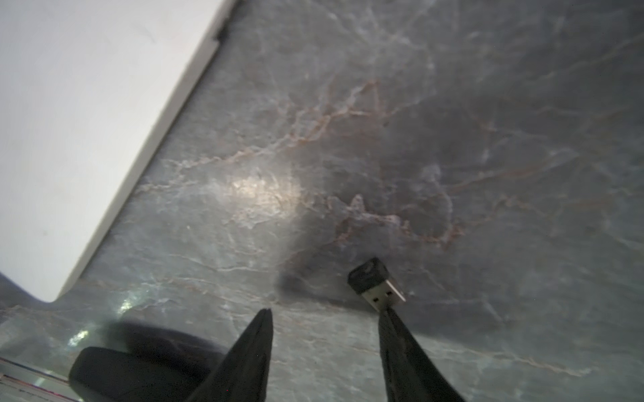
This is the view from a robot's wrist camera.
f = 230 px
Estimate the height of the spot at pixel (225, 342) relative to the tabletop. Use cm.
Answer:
0.0 centimeters
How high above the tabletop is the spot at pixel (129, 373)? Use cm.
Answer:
1.7 centimeters
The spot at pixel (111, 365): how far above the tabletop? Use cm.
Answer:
1.6 centimeters
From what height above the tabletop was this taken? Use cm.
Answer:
7.1 centimeters
